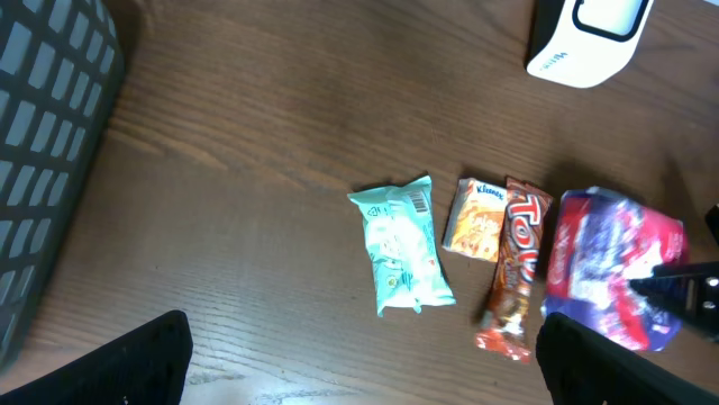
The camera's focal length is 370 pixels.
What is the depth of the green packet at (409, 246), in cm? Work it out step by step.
Actual size: about 6.3 cm
Edges: (369, 256), (434, 241)
Apparent size = sqrt((434 - 369)^2 + (256 - 241)^2) = 67 px
Depth = focal length * actual size / apparent size = 370 * 6.3 / 67 = 34.8 cm
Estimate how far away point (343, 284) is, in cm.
35.8
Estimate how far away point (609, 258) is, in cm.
33.8
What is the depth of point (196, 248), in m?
0.336
